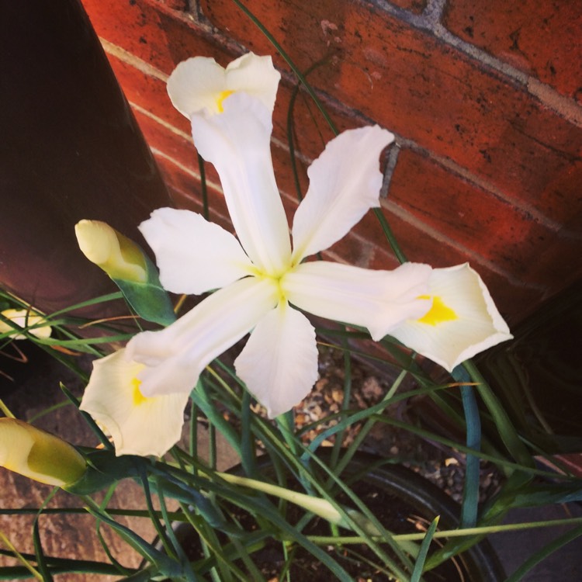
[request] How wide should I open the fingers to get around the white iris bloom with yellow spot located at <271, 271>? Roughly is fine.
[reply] 0.10 m
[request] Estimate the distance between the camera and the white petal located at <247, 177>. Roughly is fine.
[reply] 0.21 m
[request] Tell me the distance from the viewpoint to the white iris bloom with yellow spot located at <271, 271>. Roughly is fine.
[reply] 0.22 m
